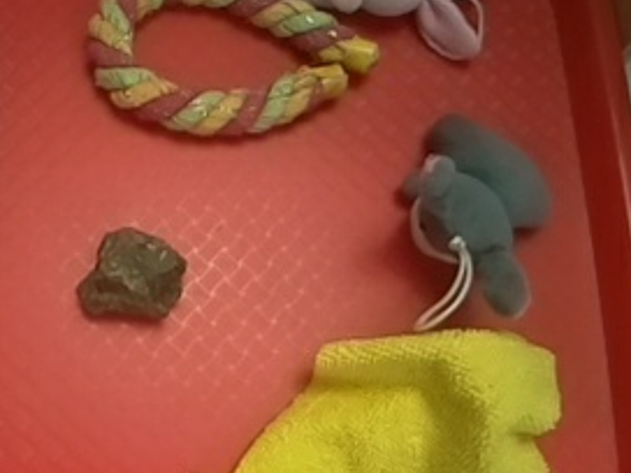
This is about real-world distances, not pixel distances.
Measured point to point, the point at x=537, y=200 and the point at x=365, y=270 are 2.7 inches apart.
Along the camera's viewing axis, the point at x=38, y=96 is 12.2 inches out.
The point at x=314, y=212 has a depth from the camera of 12.6 inches.
